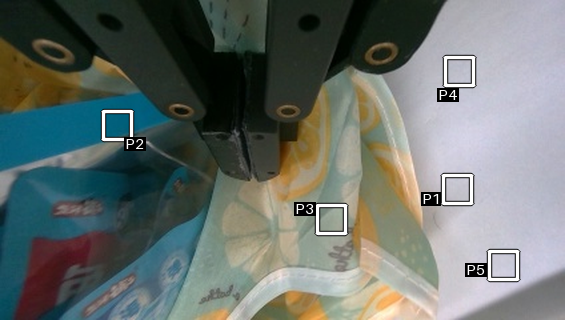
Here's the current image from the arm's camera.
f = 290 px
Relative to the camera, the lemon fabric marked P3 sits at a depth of 0.084m.
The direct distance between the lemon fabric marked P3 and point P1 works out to 0.046m.
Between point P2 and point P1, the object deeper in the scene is point P1.
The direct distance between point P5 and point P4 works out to 0.067m.
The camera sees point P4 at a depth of 0.083m.
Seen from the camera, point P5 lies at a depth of 0.097m.
